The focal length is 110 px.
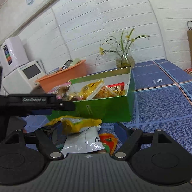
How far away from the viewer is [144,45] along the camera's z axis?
23.95 inches

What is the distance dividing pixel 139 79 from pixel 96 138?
345 mm

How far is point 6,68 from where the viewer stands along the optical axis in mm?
726

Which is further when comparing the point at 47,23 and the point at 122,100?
the point at 47,23

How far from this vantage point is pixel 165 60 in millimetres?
566

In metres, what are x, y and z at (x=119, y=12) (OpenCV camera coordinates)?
(0.161, -0.531, 0.540)

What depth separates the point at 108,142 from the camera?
7.49 inches

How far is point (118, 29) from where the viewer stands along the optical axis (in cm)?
60.4

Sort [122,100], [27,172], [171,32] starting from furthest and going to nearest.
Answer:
[171,32] → [122,100] → [27,172]

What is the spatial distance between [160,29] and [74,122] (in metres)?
0.727

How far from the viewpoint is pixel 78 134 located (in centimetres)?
19.4

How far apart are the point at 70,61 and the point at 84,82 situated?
23.0 centimetres

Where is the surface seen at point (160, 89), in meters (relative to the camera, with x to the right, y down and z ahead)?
(0.208, -0.021, 0.312)

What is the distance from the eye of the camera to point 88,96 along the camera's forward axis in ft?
0.931

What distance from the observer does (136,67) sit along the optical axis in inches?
23.47

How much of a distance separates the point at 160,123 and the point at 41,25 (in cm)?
100.1

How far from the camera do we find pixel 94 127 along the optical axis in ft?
0.726

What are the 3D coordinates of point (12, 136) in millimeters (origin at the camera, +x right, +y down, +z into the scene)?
(-65, 32, 64)

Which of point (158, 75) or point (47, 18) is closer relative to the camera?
point (158, 75)

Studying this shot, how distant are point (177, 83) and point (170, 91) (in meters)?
0.068

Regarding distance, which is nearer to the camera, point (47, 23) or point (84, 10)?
point (84, 10)

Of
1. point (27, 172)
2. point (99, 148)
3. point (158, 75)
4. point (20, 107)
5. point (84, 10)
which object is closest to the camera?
point (27, 172)

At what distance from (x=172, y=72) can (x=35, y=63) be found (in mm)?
990
